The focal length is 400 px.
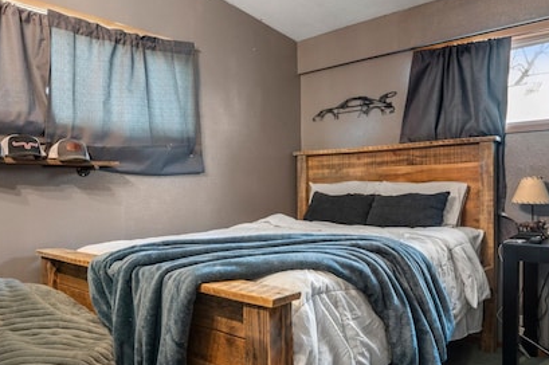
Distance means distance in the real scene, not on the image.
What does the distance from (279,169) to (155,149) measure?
1.32 metres

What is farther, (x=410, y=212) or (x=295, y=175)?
(x=295, y=175)

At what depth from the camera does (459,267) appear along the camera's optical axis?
2144mm

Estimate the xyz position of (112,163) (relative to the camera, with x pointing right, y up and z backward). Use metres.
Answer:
(-0.96, 0.11, -2.43)

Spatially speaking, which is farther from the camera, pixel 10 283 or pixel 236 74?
pixel 236 74

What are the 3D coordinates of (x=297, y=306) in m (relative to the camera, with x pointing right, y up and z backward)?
(0.07, -0.36, -1.16)

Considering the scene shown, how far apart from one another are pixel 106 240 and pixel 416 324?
1936 mm

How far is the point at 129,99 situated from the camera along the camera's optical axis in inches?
105

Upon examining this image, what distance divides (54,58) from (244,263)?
6.03ft

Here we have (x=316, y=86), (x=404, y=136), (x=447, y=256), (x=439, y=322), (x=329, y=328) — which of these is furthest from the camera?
(x=316, y=86)

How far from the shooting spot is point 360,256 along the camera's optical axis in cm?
148

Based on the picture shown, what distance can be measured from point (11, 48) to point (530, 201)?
3.09 meters

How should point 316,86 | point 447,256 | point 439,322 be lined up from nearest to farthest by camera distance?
point 439,322 → point 447,256 → point 316,86

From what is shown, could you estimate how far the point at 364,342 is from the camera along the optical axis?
4.33 feet

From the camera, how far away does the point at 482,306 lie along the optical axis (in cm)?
255

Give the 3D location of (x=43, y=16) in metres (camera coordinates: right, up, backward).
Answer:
(-1.31, 0.93, -2.37)

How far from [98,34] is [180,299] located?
80.1 inches

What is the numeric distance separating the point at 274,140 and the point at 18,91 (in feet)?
6.73

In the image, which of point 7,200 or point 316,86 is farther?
point 316,86

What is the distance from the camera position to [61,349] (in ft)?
4.28

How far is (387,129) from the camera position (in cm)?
340

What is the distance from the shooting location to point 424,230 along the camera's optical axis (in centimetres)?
246

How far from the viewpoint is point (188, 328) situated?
1.19 meters
